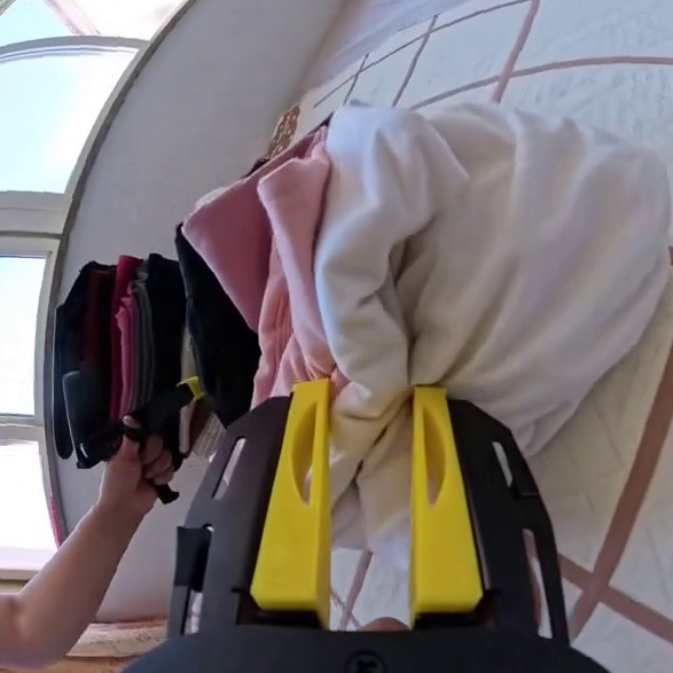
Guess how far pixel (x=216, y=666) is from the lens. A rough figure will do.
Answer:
Roughly 3 cm.
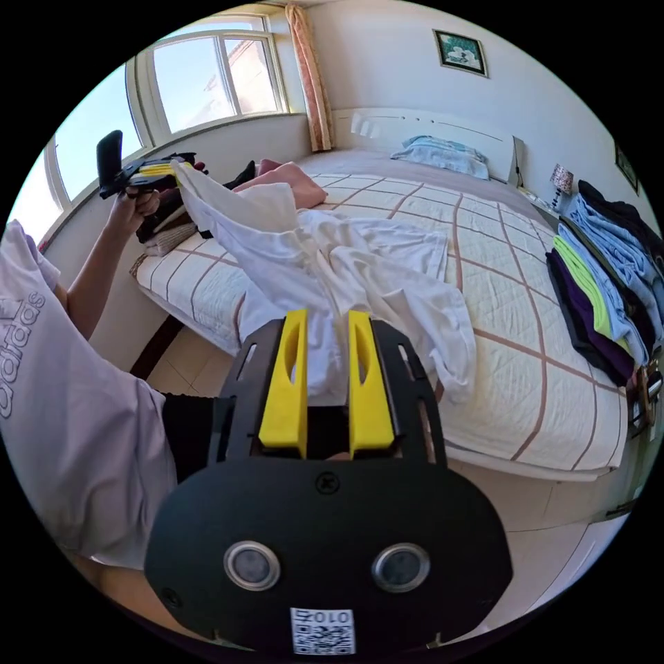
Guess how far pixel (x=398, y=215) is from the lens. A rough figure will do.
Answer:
Roughly 44 cm.
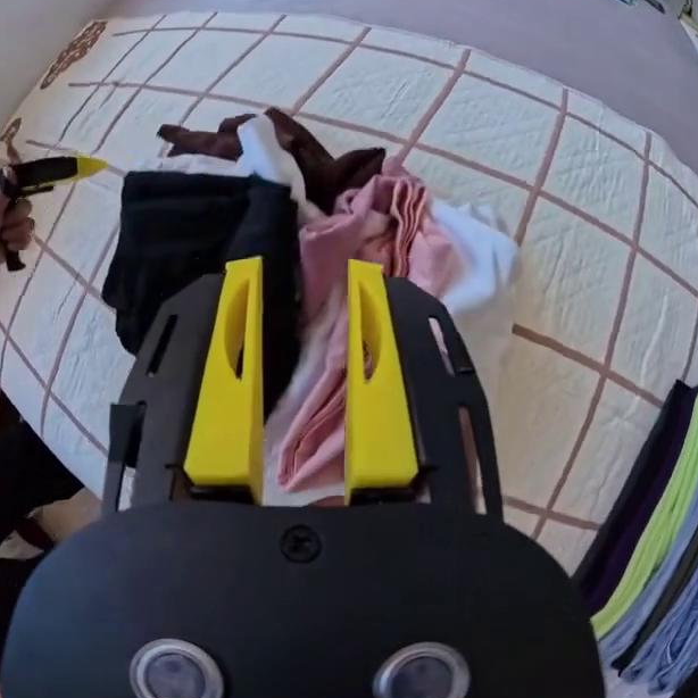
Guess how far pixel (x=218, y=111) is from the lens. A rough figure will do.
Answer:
Roughly 36 cm.
